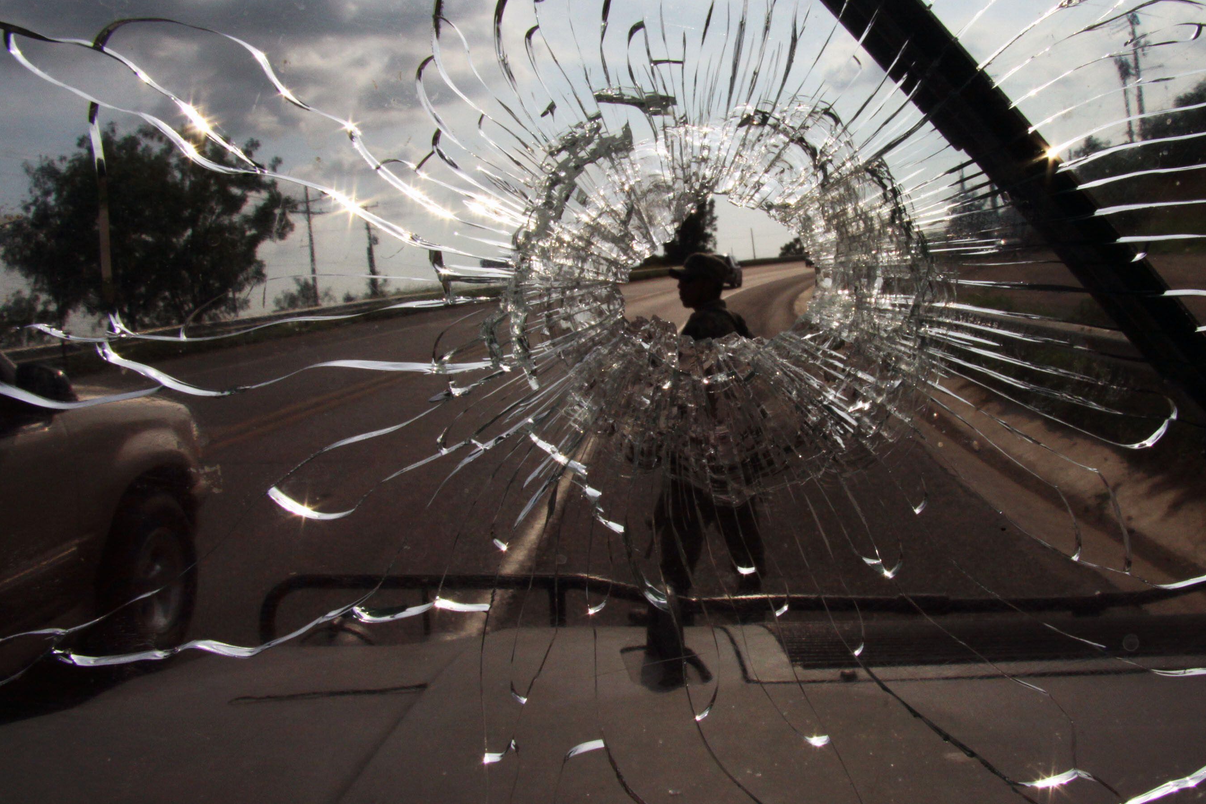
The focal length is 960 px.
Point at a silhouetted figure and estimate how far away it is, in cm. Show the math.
Location: (688, 498)
Edges: (679, 684), (710, 253)
Size in the image = √((710 − 679)² + (684 − 253)²) = 432 px
Real size ≈ 175.0 cm
Depth = focal length × real size / size in the image = 960 × 175.0 / 432 = 388.9 cm
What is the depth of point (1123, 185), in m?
3.789
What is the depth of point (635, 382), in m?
4.465
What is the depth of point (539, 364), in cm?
417.4
